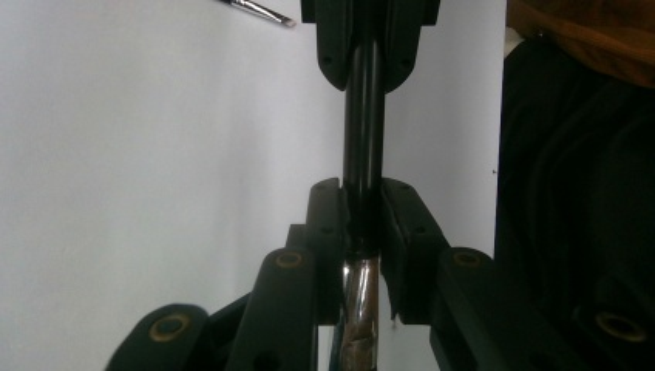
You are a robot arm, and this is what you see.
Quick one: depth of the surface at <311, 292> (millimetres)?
About 60 mm
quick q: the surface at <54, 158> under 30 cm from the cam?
Yes
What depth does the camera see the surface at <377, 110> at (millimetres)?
About 87 mm
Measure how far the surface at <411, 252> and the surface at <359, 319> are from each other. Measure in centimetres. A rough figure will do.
About 3 cm
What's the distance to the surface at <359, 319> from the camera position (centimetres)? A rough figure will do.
About 9 cm
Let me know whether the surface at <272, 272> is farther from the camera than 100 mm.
No
